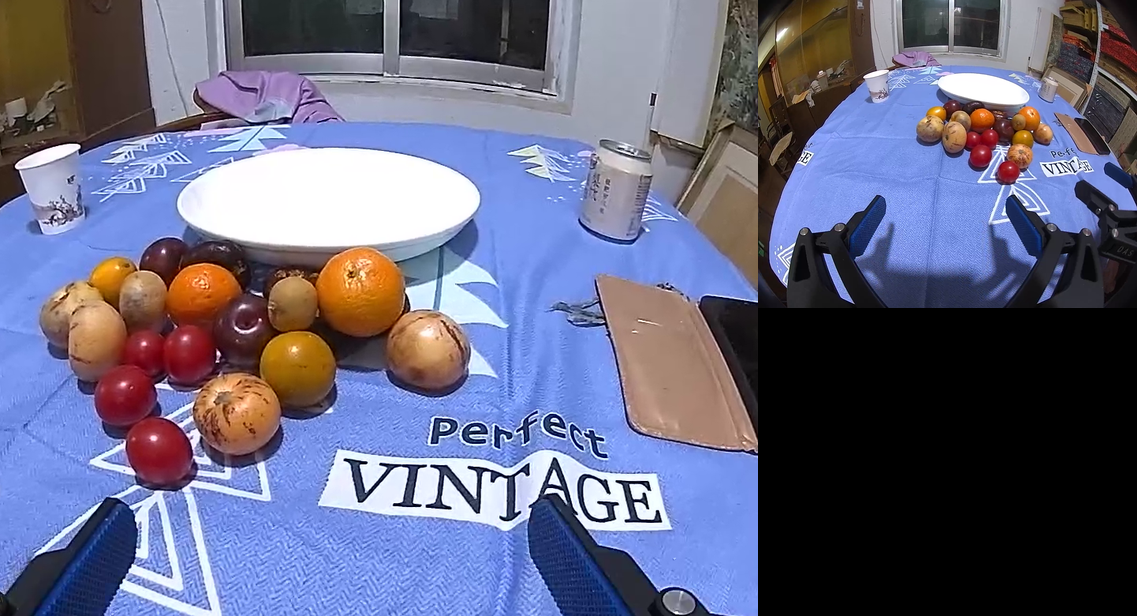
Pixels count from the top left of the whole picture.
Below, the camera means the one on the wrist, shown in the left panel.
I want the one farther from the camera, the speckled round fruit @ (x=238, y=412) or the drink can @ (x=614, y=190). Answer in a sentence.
Ranking the speckled round fruit @ (x=238, y=412) and the drink can @ (x=614, y=190) by depth, the farther comes out as the drink can.
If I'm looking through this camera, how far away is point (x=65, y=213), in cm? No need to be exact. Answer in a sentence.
The z-distance from the camera to point (x=65, y=213) is 43 cm.
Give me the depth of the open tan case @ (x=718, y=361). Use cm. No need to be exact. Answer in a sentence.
Relative to the camera, the open tan case @ (x=718, y=361) sits at a depth of 28 cm.
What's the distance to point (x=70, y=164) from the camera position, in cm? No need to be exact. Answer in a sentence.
Point (x=70, y=164) appears at a camera distance of 41 cm.
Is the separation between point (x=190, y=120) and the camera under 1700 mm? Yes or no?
yes
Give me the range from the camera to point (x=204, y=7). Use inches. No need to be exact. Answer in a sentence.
The camera is separated from point (x=204, y=7) by 51 in.
